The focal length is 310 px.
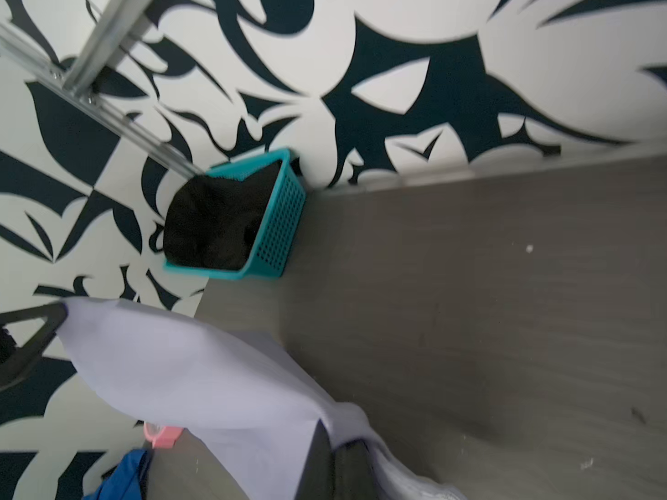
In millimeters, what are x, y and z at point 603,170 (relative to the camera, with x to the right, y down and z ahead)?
(323, -88, 361)

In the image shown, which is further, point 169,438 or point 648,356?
point 169,438

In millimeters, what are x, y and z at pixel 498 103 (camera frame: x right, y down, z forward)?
(203, -169, 378)

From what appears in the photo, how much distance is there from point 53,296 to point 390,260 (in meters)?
0.67

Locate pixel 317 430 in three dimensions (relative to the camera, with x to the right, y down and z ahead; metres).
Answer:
(-0.004, 0.048, 0.087)

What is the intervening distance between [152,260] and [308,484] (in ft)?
2.71

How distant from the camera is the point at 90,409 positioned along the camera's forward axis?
2.205ft

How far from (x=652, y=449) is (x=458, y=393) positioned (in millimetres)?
162

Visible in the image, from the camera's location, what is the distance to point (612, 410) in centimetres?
27.4

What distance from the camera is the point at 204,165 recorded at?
2.607ft

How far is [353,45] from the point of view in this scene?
378 mm

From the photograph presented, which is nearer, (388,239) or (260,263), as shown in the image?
(388,239)

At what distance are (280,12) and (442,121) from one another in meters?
0.24

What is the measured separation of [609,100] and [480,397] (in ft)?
1.10

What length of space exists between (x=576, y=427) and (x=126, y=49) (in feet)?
2.52

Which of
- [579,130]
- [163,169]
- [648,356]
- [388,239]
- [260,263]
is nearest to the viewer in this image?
[648,356]

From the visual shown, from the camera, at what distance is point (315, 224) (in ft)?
2.08

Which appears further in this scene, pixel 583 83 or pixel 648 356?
pixel 583 83

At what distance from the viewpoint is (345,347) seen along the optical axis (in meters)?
0.47

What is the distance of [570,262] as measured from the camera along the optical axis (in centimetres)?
34.3

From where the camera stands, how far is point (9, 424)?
0.58 metres

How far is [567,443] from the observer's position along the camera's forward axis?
0.28 metres

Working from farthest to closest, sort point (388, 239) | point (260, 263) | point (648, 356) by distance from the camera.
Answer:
point (260, 263) > point (388, 239) > point (648, 356)
